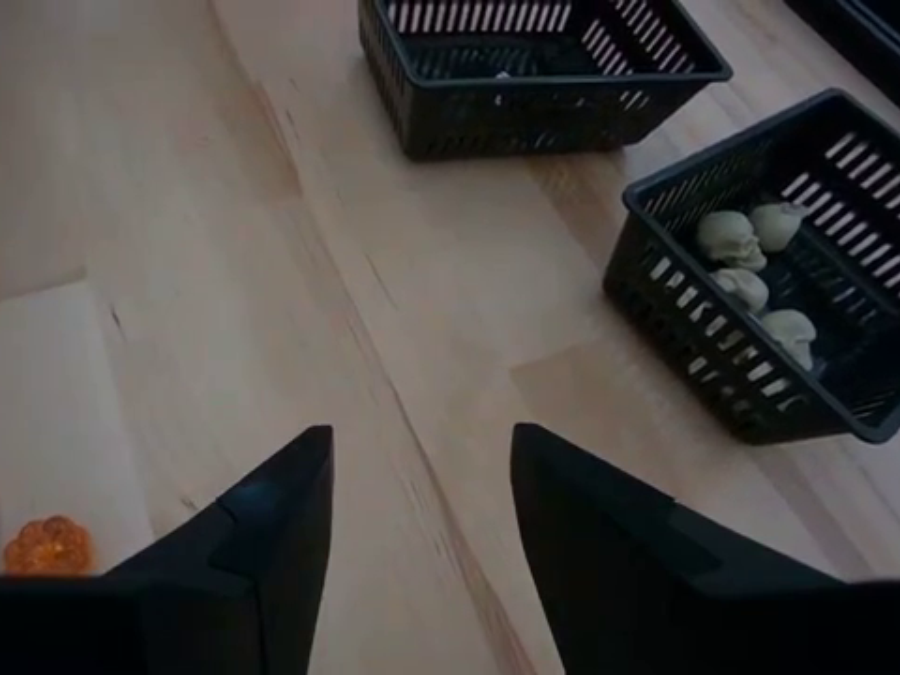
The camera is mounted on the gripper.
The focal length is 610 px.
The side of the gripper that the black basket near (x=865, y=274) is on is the right.
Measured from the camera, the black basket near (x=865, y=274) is 28 centimeters away.
